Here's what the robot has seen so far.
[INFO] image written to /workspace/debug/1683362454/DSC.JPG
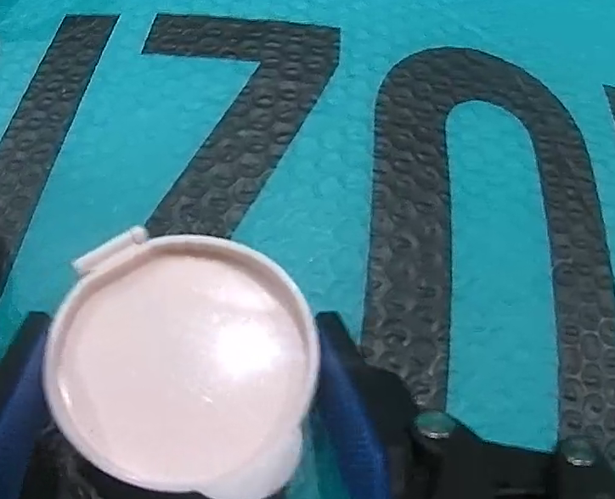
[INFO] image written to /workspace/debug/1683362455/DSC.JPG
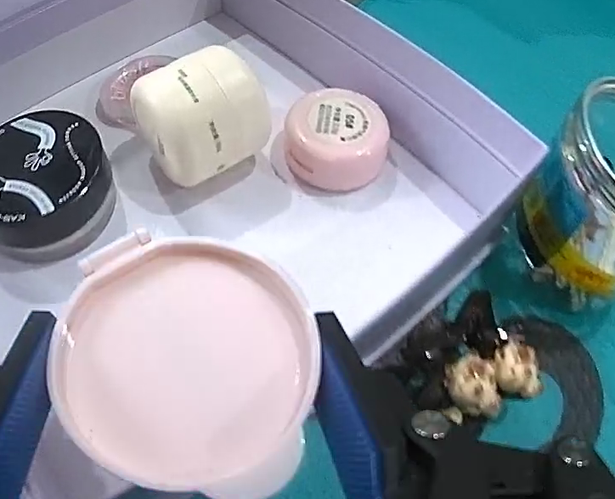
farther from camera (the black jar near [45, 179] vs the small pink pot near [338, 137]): The small pink pot.
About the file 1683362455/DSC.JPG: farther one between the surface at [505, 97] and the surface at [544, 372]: The surface at [505, 97].
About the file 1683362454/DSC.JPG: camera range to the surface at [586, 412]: 13.1 centimeters.
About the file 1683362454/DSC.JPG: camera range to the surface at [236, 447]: 9.9 centimeters.
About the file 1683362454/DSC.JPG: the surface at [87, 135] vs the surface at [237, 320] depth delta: 4.8 centimeters.
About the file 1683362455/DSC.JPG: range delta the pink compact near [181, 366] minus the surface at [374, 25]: -13.2 centimeters.
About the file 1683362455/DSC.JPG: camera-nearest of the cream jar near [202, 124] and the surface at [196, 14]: The cream jar near [202, 124].
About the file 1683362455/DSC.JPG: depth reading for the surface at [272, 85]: 28.5 centimeters.
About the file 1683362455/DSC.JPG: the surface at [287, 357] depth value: 10.8 centimeters.
